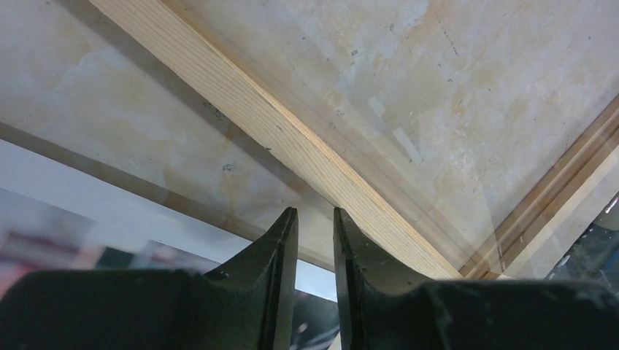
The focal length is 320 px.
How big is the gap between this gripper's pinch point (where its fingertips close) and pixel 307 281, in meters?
0.048

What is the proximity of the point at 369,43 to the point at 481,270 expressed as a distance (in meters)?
0.187

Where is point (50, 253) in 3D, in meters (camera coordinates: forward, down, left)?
(0.124, 0.031, 0.105)

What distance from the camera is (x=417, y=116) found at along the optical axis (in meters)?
0.172

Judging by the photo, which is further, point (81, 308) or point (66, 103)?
point (66, 103)

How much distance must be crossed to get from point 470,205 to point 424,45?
0.369 feet

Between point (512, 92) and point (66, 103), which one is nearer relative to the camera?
point (66, 103)

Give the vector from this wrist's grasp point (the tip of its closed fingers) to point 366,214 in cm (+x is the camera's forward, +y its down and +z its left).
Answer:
(1.0, 0.1, -2.6)

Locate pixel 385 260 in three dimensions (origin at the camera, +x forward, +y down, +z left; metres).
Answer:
(0.086, 0.023, -0.019)

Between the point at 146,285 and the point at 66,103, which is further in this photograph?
the point at 66,103

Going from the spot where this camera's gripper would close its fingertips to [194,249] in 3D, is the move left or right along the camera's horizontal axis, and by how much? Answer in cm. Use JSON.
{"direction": "left", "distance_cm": 5.6}

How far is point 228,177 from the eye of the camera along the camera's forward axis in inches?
5.70

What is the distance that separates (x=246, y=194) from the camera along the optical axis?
0.151m

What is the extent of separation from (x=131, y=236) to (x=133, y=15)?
0.285 ft

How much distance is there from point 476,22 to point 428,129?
0.198 ft

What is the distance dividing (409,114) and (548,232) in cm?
15.8

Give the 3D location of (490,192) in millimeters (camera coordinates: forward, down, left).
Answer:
(215, 12, -121)

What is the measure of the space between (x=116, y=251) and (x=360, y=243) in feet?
0.345

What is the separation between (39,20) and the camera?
103 mm

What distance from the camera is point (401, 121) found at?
0.555 ft

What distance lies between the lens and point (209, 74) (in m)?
0.118

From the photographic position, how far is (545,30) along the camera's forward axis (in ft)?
0.604

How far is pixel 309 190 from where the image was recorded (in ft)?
0.535

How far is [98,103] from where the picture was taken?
0.383ft

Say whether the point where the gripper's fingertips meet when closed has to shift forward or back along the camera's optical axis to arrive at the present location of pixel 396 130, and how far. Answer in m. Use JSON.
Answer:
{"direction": "forward", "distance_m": 0.021}

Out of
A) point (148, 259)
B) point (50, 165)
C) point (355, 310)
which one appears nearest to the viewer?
point (355, 310)

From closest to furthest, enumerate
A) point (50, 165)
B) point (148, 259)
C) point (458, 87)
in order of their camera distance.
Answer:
point (50, 165) < point (148, 259) < point (458, 87)
